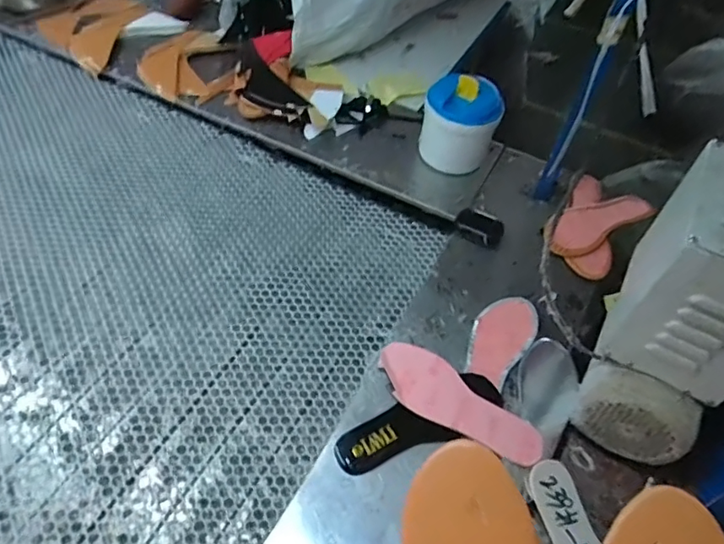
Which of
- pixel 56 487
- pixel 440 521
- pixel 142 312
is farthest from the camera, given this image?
pixel 142 312

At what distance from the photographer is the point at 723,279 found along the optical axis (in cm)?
52.8

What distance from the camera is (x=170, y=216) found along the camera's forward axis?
0.963 m

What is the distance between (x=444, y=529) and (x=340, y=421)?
39.6cm

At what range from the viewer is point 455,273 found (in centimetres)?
91.8

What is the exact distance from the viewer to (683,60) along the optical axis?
2126mm

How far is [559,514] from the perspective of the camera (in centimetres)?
68.5

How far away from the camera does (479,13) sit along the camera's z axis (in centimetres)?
153.1

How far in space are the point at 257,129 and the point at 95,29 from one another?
0.499 m

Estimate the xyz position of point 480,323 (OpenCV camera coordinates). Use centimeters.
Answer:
(18.2, 8.0, 85.2)

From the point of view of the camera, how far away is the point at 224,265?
0.904 metres

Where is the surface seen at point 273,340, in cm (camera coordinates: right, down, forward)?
(-13.2, 10.3, 82.7)

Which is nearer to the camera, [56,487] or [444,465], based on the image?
[444,465]

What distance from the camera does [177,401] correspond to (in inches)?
29.64

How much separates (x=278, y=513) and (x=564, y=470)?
1.189 feet

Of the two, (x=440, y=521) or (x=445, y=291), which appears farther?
(x=445, y=291)

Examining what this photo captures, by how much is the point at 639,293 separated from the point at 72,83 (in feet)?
3.777

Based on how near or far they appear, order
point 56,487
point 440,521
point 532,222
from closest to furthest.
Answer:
1. point 440,521
2. point 56,487
3. point 532,222

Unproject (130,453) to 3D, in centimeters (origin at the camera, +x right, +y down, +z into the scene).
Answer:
(-29.4, 23.0, 70.4)

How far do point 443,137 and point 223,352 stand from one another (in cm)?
53.9

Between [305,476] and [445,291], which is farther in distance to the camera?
[445,291]

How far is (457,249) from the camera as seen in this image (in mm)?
956

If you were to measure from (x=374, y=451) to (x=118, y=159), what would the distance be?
72.8 centimetres
